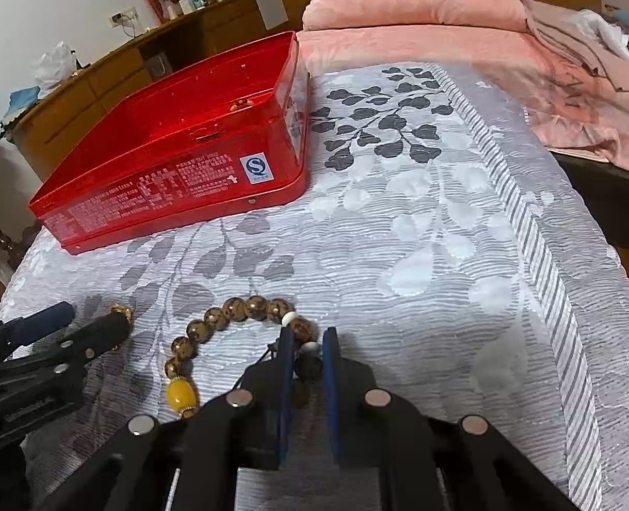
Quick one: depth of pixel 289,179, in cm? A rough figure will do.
18 centimeters
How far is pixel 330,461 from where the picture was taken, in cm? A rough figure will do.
10 centimeters
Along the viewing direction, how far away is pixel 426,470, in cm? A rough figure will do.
5 centimeters
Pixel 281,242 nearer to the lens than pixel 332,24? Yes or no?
Yes
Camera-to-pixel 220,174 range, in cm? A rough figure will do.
18 centimeters
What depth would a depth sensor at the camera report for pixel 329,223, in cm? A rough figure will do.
18 centimeters
